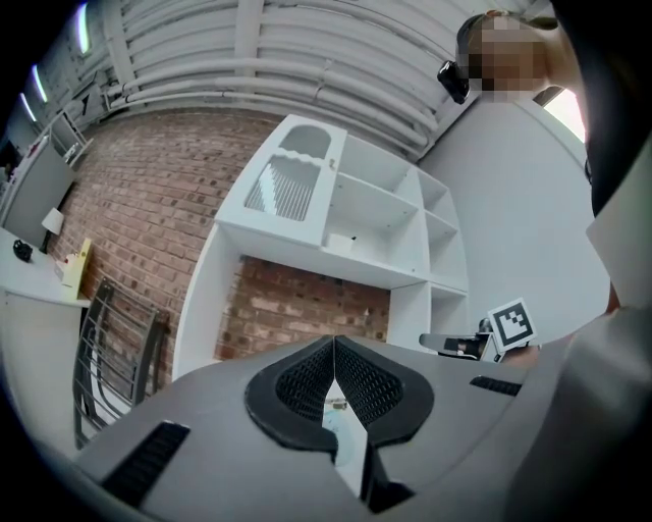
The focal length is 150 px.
| range point (327,317) to point (351,145) (centimeters) | 85 |
| point-to-point distance point (385,251)–point (359,195) (centimeters) | 33 |
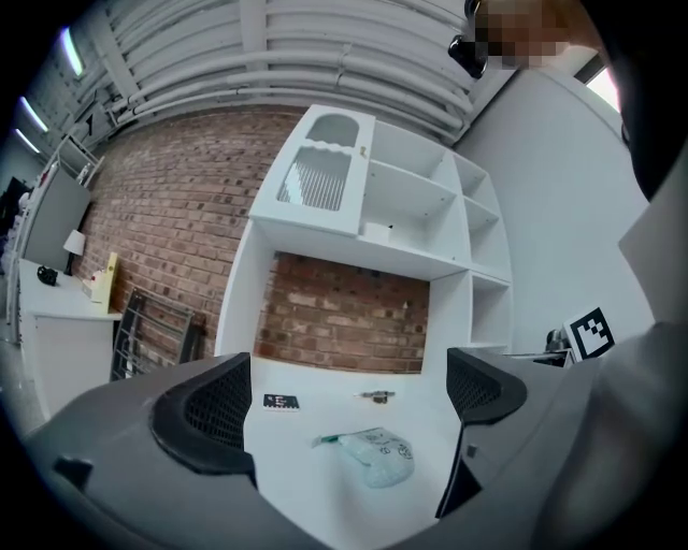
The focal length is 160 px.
| range point (411,418) to point (445,249) (centimeters) | 62 |
| point-to-point distance point (345,315)–point (353,191) (centimeters) | 48 |
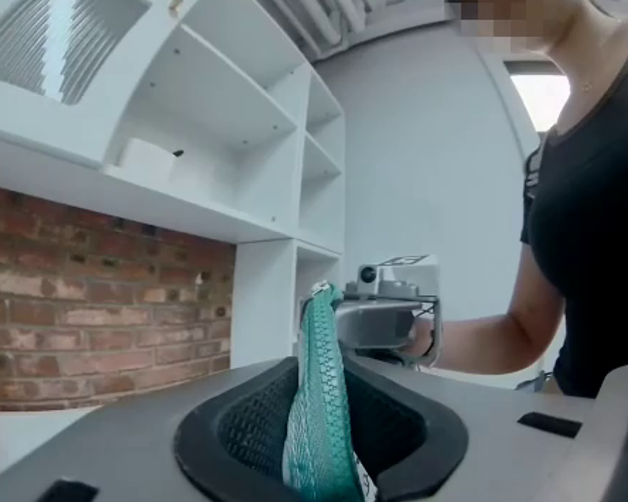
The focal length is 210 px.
| range point (224,197) to point (139,205) (centimeters) | 32 |
| point-to-point distance point (119,284)–point (301,212) (centimeters) | 67 |
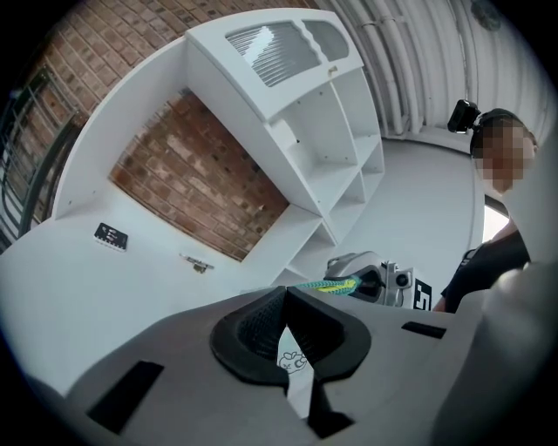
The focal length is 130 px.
| range point (397,243) to point (255,203) (centimeters) | 93 |
| point-to-point distance point (220,104)–point (335,216) (centimeters) | 81 |
